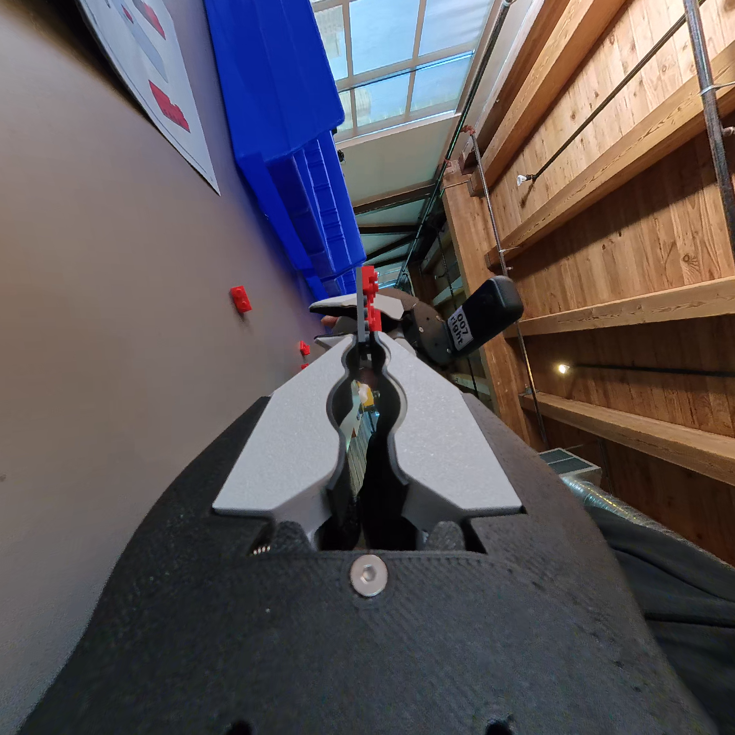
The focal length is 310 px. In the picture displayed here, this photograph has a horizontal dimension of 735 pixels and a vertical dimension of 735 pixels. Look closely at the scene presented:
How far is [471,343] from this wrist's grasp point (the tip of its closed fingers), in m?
0.190

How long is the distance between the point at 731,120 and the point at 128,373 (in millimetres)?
3342

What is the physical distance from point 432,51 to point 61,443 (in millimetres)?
4519

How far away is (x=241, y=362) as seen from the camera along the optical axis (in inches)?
7.20

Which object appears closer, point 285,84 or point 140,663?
point 140,663

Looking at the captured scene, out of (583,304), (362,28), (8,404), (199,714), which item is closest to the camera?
(199,714)

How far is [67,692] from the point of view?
4.2cm

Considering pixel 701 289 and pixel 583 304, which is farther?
pixel 583 304

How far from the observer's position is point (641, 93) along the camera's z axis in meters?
2.411

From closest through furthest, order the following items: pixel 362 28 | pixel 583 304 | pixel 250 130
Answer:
pixel 250 130 < pixel 362 28 < pixel 583 304

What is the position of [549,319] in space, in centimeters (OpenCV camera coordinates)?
(227.2, -60.0, 384.9)

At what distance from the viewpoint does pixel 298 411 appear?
0.089 m

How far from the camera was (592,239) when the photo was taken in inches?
127.48

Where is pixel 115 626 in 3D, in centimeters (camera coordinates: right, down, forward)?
(-3.9, 4.0, 4.8)

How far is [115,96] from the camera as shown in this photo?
128mm

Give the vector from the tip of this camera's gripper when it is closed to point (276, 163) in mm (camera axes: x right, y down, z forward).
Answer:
(-78, -159, 113)

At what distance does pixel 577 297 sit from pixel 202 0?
4.305 meters

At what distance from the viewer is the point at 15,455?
0.063 metres

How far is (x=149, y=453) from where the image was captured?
97 mm

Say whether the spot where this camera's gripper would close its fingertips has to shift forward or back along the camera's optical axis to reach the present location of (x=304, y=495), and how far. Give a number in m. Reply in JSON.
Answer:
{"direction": "back", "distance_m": 0.086}

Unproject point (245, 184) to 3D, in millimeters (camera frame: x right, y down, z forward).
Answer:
(-116, -174, 292)

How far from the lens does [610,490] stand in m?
3.875

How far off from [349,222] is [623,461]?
14.812 ft

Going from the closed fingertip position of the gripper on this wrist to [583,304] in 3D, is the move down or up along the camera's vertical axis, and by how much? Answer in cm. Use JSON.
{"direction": "up", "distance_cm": 72.2}

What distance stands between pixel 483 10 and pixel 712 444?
422.5cm

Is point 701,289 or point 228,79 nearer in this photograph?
point 228,79

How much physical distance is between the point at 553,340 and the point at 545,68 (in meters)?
2.996
